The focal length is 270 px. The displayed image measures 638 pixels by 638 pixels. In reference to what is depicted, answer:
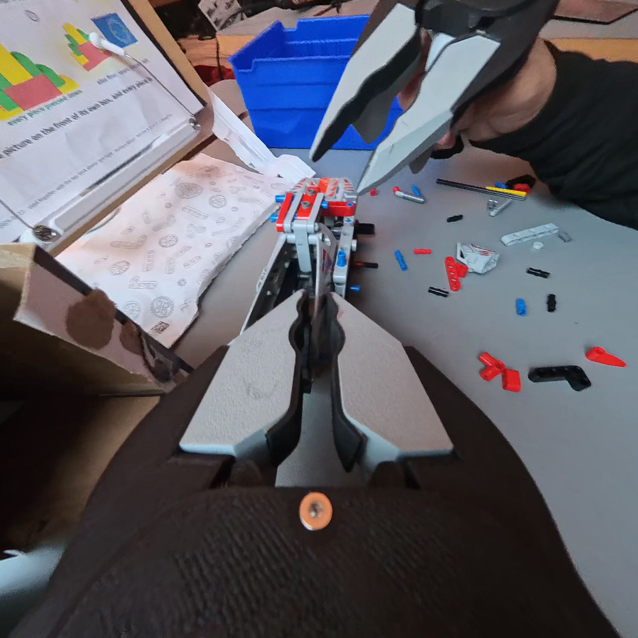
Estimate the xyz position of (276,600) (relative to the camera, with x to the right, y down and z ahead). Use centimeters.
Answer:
(-0.6, 4.1, 4.0)

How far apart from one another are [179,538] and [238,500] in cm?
1.0

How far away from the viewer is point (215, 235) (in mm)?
283

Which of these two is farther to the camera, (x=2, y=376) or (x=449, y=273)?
(x=449, y=273)

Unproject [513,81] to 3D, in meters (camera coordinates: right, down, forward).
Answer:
(0.130, -0.159, 0.184)

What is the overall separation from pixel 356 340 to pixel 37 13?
14.23 inches

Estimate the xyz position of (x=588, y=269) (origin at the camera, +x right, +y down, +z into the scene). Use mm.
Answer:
(235, -43, 240)

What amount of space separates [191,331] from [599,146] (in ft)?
1.20

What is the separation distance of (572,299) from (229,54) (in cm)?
77.7

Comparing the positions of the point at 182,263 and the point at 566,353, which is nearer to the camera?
the point at 566,353

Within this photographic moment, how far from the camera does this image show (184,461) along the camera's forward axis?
0.201 ft

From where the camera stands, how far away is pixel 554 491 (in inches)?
6.01

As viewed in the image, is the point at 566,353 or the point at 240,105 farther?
the point at 240,105

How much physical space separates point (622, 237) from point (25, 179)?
1.647 feet

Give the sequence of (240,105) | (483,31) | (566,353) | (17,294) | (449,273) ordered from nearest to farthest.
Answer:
(17,294) < (483,31) < (566,353) < (449,273) < (240,105)

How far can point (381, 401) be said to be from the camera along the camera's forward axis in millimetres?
76

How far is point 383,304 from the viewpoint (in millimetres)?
235

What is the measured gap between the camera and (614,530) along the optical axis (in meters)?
0.14

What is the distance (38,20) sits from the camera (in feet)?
0.71

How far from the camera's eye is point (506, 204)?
28.9 centimetres

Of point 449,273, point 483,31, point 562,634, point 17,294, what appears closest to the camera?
point 562,634

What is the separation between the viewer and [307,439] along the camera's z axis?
177 millimetres

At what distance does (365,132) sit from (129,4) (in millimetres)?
284
